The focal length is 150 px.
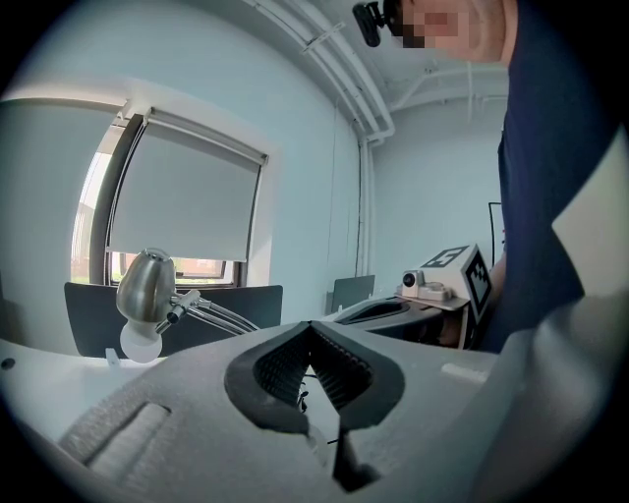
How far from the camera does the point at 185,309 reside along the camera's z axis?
0.320 feet

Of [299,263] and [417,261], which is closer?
[299,263]

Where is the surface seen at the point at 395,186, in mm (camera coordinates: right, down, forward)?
(962, -752, 1531)

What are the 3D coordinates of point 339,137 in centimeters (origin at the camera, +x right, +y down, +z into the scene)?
(26.3, -114.2, 127.1)

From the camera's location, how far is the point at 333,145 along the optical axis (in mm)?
1184

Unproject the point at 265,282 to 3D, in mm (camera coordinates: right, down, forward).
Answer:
(-238, 162, 715)

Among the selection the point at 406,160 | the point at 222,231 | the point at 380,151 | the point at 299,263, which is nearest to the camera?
the point at 222,231

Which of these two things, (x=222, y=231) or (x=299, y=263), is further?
(x=299, y=263)

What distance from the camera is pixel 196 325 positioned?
1.304 ft

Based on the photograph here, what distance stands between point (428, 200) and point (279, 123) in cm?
155.8

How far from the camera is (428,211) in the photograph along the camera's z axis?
1300 mm

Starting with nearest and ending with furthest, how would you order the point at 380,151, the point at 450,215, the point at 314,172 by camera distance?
the point at 314,172, the point at 450,215, the point at 380,151

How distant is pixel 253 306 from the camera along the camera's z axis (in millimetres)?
563

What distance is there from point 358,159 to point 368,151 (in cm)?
22.9

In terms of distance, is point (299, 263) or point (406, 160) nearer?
point (299, 263)

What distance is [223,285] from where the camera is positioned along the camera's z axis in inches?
30.86

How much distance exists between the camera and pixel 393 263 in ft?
4.86

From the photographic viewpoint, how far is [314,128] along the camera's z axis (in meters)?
0.99

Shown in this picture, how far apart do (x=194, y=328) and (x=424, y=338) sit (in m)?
0.61

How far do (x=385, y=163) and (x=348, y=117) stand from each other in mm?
735

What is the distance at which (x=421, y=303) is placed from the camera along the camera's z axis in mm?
124

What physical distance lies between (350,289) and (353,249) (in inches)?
17.39

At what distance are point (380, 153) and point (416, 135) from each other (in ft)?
1.74
